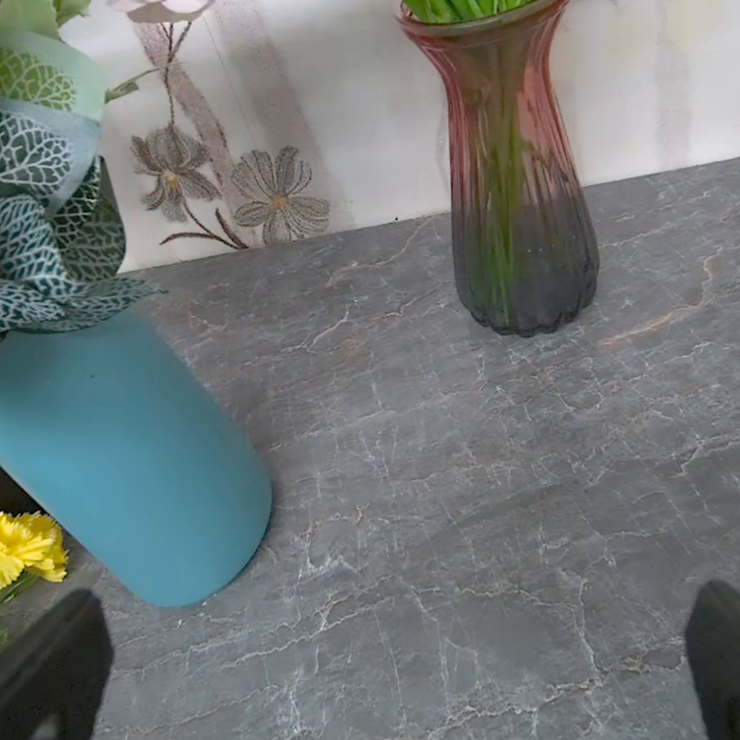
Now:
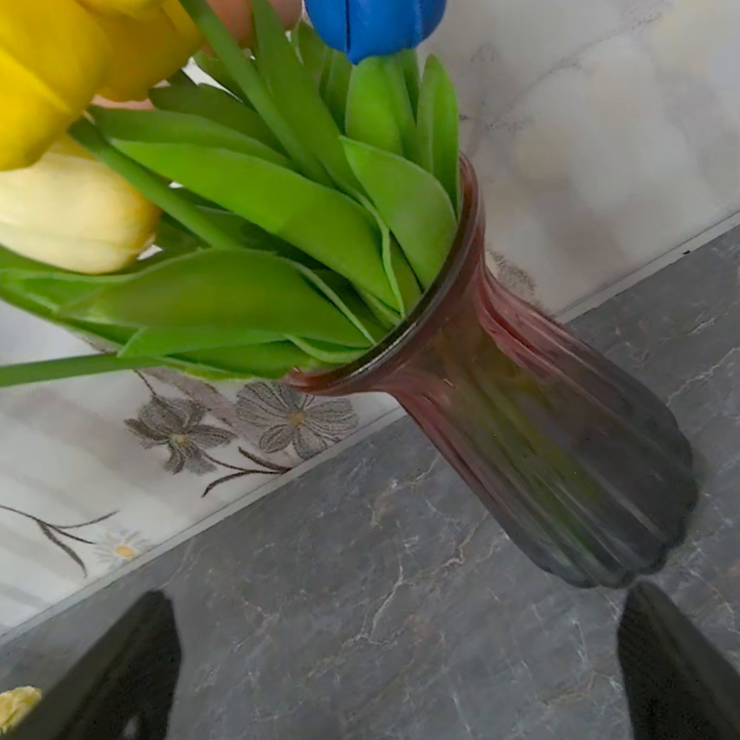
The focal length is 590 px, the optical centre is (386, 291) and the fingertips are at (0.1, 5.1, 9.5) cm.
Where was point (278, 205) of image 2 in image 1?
out of view
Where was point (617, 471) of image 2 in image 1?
[554, 255]
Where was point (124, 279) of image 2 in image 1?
out of view
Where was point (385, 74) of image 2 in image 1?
out of view
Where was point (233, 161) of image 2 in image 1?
out of view
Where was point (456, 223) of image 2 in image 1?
out of view
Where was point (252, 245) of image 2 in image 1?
out of view
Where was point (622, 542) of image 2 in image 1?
[537, 303]
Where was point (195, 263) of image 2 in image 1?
out of view
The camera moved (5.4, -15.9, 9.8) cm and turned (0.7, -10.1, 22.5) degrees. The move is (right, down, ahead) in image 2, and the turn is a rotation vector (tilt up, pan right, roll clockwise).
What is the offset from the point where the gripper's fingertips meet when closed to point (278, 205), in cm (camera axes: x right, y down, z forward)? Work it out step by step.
In image 1: out of view, so can't triangulate
Depth ≈ 14.4 cm
Right of the camera = (x − centre x) × depth ÷ focal length = (278 − 386) × 14.4 ÷ 590 = -2.6 cm
Down from the camera = (y − centre y) × depth ÷ focal length = (205 − 291) × 14.4 ÷ 590 = -2.1 cm
Offset = (right, down, depth) − fingertips = (-2.6, -2.1, 14.4) − (0.1, 5.1, 9.5) = (-2.7, -7.2, 4.9) cm
Between the fingers? no
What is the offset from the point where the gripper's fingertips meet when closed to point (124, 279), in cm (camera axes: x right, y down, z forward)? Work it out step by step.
In image 1: out of view, so can't triangulate
Depth ≈ 14.0 cm
Right of the camera = (x − centre x) × depth ÷ focal length = (124 − 386) × 14.0 ÷ 590 = -6.2 cm
Down from the camera = (y − centre y) × depth ÷ focal length = (279 − 291) × 14.0 ÷ 590 = -0.3 cm
Offset = (right, down, depth) − fingertips = (-6.2, -0.3, 14.0) − (0.1, 5.1, 9.5) = (-6.3, -5.4, 4.5) cm
Between the fingers? no
